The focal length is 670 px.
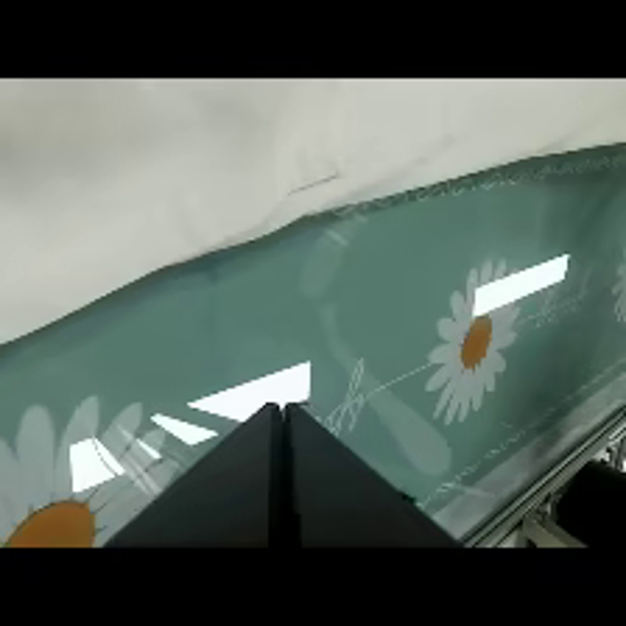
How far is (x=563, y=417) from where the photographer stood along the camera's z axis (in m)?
0.64

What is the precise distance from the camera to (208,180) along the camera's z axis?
27.1 cm

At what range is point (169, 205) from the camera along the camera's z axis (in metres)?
0.26

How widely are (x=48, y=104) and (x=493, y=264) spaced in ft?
1.07

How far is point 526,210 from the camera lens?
1.548 ft

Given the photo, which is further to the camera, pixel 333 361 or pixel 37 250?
pixel 333 361

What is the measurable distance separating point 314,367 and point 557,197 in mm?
266

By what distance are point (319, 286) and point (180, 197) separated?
0.323ft

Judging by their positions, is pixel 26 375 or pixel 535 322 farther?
pixel 535 322

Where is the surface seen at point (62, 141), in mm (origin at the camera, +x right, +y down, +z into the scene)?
(-77, -61, 225)

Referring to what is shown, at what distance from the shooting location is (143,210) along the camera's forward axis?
254 mm

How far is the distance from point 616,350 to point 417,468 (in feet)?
1.14

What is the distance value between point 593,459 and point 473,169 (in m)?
0.42

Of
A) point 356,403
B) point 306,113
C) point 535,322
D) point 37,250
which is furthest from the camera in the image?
point 535,322

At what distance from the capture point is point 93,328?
252 mm

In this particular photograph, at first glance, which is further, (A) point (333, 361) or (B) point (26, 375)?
(A) point (333, 361)

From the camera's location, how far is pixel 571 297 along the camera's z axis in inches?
22.57

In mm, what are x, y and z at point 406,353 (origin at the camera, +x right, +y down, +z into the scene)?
(70, 18, 411)

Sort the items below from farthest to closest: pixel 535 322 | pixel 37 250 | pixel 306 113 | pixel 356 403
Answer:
pixel 535 322
pixel 356 403
pixel 306 113
pixel 37 250

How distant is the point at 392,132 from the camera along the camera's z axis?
34.4 cm

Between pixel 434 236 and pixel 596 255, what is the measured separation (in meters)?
0.26

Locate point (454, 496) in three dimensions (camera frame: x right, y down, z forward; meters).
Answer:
(0.124, 0.132, 0.514)

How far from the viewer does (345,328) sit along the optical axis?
0.36 m
